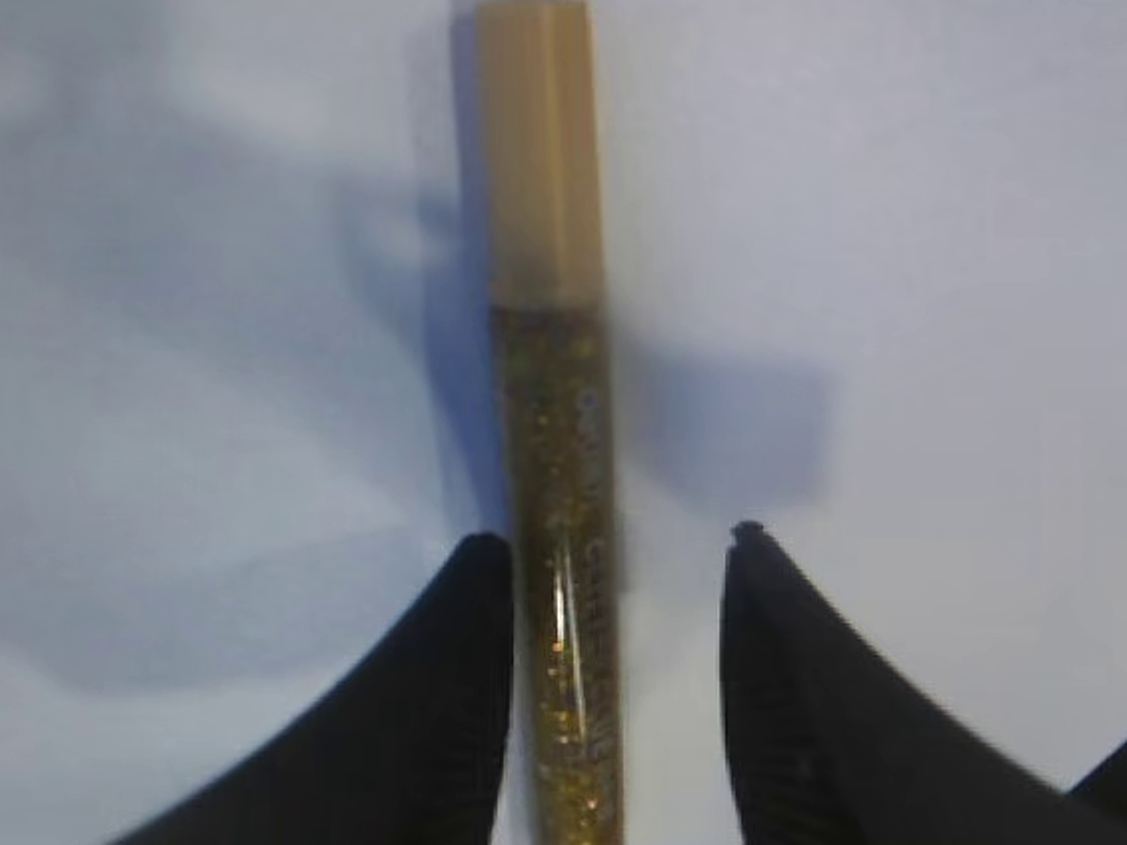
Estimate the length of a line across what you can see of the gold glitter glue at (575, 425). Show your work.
Physical size ≈ 1.3 cm
Edges: (505, 429), (613, 423)
Size in pixels = √((613 - 505)² + (429 - 423)²) = 108 px
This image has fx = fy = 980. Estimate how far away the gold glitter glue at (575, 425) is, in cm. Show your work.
Depth = focal length · physical size / size in pixels = 980 · 1.3 / 108 = 11.8 cm
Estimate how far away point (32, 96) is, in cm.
10.6
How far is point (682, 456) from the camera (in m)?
0.13
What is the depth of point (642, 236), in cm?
12.0
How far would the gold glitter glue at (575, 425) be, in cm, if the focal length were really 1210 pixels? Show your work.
Depth = focal length · physical size / size in pixels = 1210 · 1.3 / 108 = 14.6 cm
